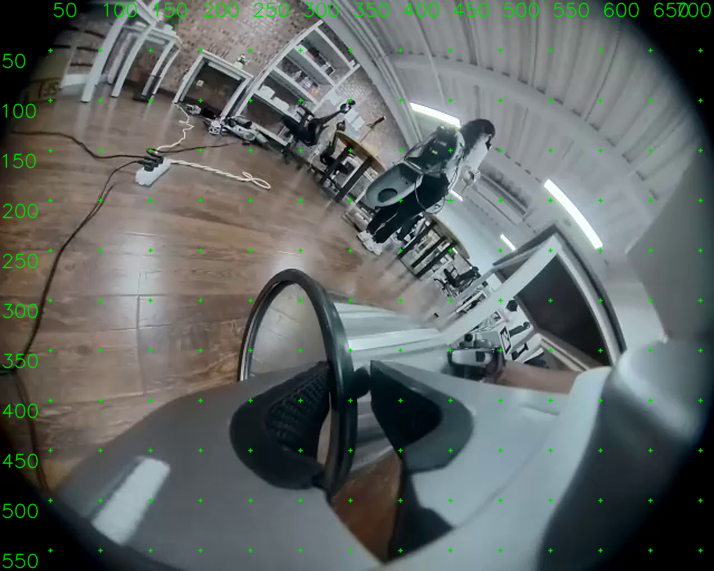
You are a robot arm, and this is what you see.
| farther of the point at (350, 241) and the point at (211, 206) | point at (350, 241) |
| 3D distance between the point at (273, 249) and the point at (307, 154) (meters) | 3.530 |
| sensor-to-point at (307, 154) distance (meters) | 2.879 |
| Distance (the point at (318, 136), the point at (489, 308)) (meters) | 2.516 |
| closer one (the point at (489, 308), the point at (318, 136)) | point at (489, 308) |
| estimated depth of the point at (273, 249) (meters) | 0.509 |
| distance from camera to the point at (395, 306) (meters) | 0.888 |
